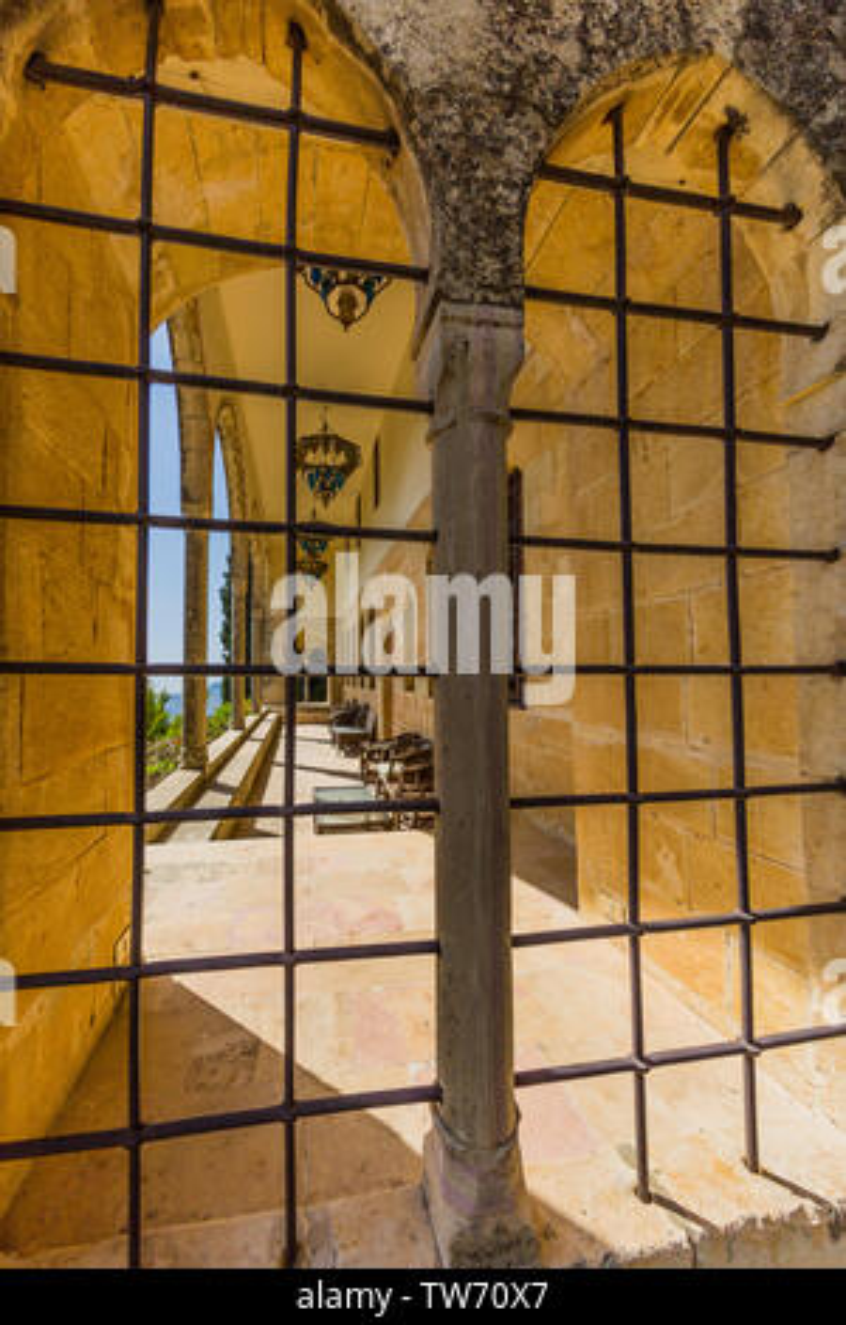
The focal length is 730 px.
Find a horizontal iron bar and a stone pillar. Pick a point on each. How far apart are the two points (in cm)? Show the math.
Horizontal iron bar: pixel (210, 105), depth ≈ 103.3 cm
Stone pillar: pixel (472, 810), depth ≈ 101.5 cm
Difference across the image ≈ 106.1 cm
Depth difference = 103.3 − 101.5 = 1.8 cm
Total distance = √(difference across the image² + depth difference²) = √(106.1² + 1.8²) = 106.1 cm
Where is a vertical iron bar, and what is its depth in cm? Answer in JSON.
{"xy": [291, 565], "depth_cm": 104.7}
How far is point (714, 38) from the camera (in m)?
1.115
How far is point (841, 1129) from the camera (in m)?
1.165
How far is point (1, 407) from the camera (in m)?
1.059
